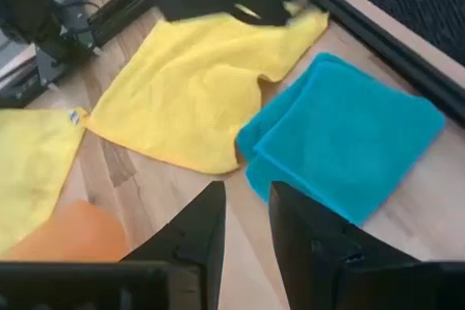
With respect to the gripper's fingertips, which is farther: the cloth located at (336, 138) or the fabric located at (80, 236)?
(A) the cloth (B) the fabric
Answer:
(B) the fabric
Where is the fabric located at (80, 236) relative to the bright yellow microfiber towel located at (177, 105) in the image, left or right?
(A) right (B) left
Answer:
(B) left
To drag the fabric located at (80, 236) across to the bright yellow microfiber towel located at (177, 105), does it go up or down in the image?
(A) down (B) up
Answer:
(B) up
